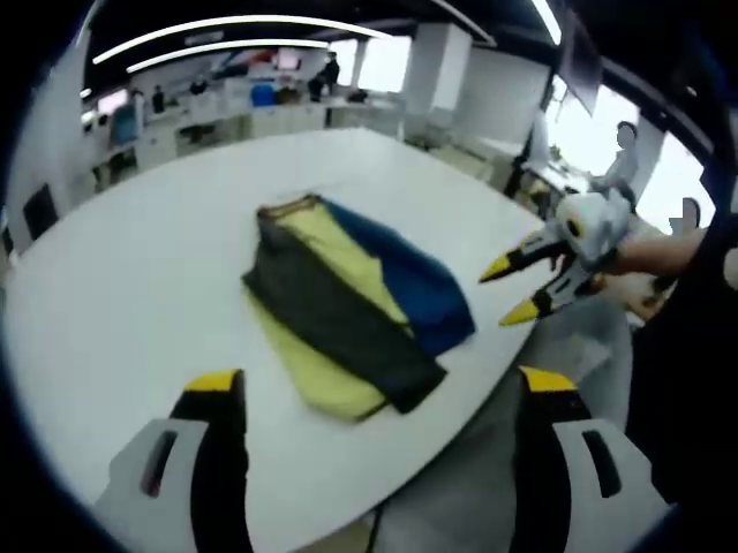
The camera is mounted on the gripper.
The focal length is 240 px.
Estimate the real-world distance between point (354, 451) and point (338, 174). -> Approximately 666 millimeters.
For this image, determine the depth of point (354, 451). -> About 201 millimeters from the camera.
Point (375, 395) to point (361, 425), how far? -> They're about 38 millimeters apart.
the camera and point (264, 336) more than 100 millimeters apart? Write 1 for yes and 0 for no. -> 1
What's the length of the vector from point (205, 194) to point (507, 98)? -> Somewhere around 5110 millimeters.
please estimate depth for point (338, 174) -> It's roughly 671 millimeters from the lens.
